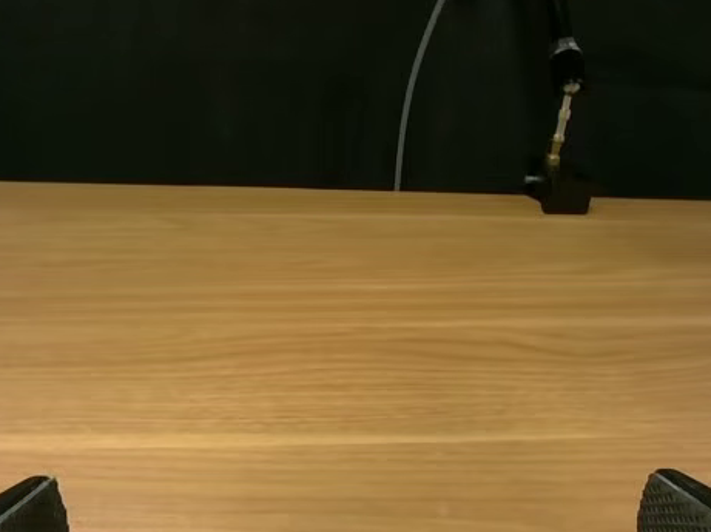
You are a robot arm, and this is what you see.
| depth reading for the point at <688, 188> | 0.740 meters |
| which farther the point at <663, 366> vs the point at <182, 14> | the point at <182, 14> |
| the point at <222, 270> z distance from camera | 0.457 meters |
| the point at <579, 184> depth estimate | 0.591 meters |
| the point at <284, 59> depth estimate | 0.616 meters |
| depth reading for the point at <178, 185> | 0.603 meters |
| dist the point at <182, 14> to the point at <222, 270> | 0.286 meters |
